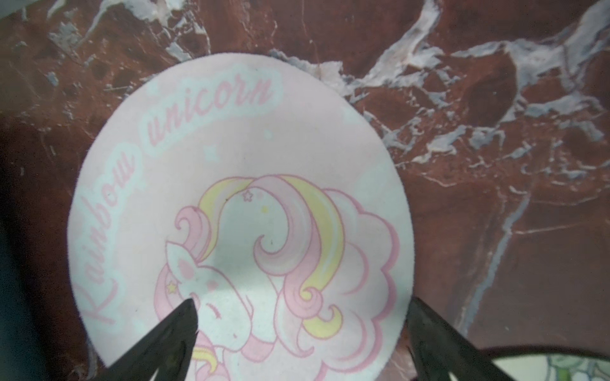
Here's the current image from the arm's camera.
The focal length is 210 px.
gap fingertips the pink unicorn coaster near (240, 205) (inches):
2
